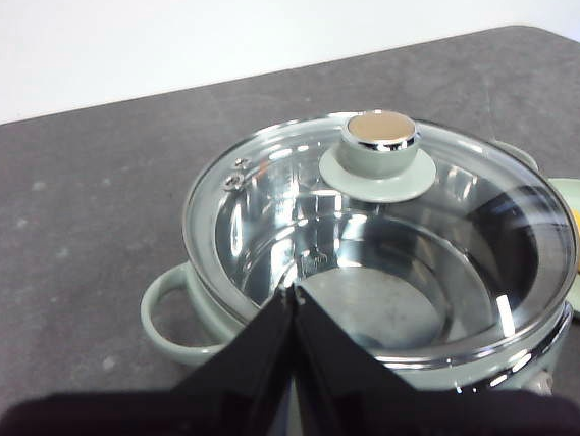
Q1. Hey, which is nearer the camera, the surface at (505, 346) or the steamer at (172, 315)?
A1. the surface at (505, 346)

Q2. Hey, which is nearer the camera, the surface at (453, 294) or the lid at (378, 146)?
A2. the lid at (378, 146)

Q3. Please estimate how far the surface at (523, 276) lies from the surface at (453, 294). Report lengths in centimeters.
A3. 7.9 cm

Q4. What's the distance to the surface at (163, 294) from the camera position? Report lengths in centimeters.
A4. 28.1 cm

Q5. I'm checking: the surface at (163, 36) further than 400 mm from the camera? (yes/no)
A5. yes

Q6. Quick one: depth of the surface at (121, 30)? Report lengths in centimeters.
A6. 68.4 cm

